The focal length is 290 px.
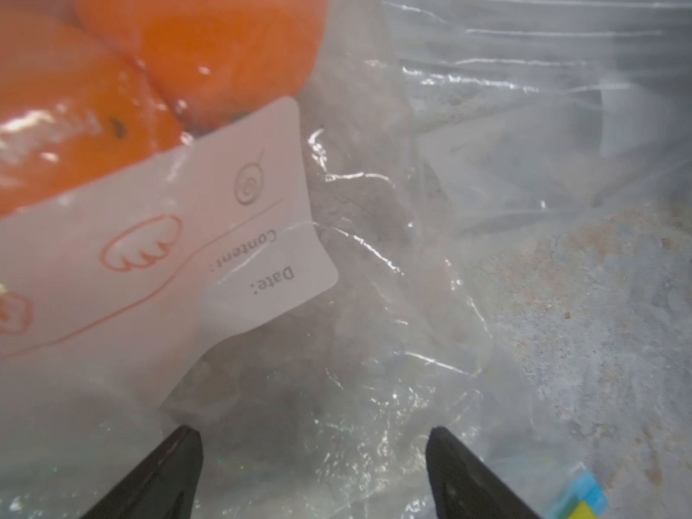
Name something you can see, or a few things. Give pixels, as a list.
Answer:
- white label (180, 251)

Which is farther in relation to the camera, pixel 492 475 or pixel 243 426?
pixel 243 426

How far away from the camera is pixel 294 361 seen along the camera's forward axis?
11.8 cm

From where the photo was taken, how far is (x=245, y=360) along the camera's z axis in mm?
112

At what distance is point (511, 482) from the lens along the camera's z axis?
14.2cm

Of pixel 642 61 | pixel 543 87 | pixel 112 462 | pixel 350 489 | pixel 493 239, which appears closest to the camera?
pixel 112 462

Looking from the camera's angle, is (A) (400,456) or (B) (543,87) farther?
(B) (543,87)

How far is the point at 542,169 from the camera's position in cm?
17.0

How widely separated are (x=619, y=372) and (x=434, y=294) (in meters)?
0.116

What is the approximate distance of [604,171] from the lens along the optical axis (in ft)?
0.604

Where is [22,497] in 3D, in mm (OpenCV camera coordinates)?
(-110, 76, 85)

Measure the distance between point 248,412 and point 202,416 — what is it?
1.7 centimetres

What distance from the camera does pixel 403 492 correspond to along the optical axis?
4.94 inches

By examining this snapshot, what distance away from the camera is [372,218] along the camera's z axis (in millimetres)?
136

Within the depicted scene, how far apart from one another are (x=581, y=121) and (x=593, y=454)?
16.9 cm

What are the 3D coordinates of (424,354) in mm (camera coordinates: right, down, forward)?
(35, 41, 136)

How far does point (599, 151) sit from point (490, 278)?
10.5 centimetres

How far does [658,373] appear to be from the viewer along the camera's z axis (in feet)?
0.584
